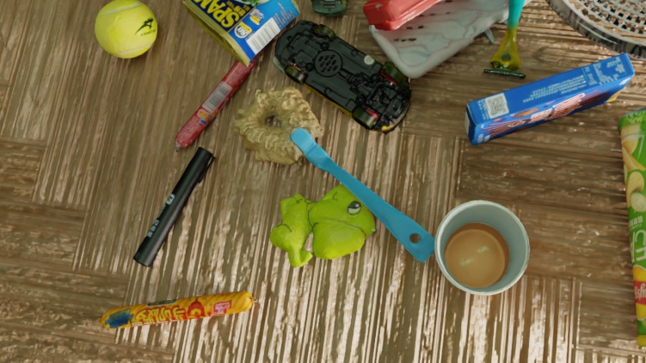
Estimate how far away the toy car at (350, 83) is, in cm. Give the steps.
Endpoints: (282, 32), (406, 114)
True span ~ 15.5 cm
Span in pixels = sqrt((406 - 282)**2 + (114 - 32)**2) = 149 px
Focal length ~ 790 px
Depth = focal length * true span / span in pixels = 790 * 15.5 / 149 = 82.2 cm
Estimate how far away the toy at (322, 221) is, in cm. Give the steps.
Endpoints: (270, 241), (373, 215)
True span ~ 10.5 cm
Span in pixels = sqrt((373 - 270)**2 + (241 - 215)**2) = 106 px
Depth = focal length * true span / span in pixels = 790 * 10.5 / 106 = 78.3 cm
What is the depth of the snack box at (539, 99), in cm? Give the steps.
Endpoints: (465, 126), (634, 70)
True span ~ 17.4 cm
Span in pixels = sqrt((634 - 465)**2 + (126 - 70)**2) = 178 px
Depth = focal length * true span / span in pixels = 790 * 17.4 / 178 = 77.2 cm
